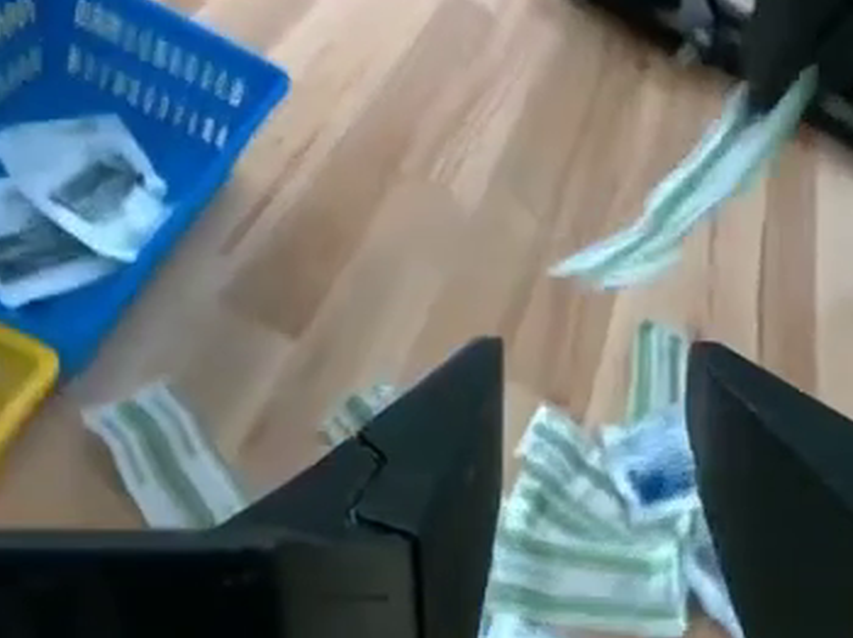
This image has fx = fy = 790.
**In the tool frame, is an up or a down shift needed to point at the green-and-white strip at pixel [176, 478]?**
It's down in the gripper's frame.

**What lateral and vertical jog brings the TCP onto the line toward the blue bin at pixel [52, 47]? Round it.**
Just 9 in left and 1 in up.

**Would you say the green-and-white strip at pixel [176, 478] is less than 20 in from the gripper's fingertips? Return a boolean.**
true

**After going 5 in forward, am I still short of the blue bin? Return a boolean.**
true

